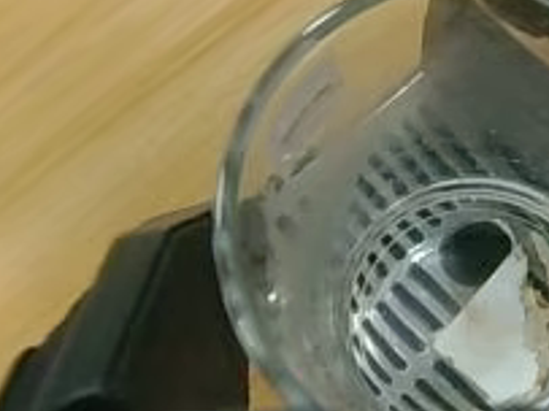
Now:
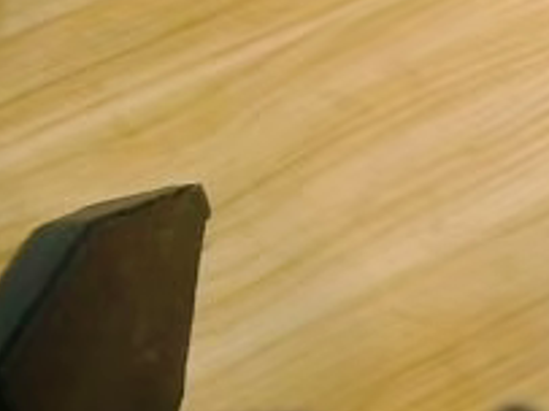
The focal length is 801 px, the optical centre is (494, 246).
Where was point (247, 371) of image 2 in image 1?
out of view
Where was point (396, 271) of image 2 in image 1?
out of view
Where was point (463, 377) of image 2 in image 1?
out of view
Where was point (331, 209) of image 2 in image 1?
out of view
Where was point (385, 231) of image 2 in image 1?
out of view
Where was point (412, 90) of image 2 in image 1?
out of view
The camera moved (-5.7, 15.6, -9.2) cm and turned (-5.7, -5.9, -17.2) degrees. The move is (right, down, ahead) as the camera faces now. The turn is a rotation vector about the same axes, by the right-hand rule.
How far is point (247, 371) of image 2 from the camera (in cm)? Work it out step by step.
In image 1: out of view, so can't triangulate
Depth ≈ 25.6 cm
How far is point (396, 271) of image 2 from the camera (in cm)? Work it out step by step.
In image 1: out of view, so can't triangulate
Depth ≈ 26.5 cm
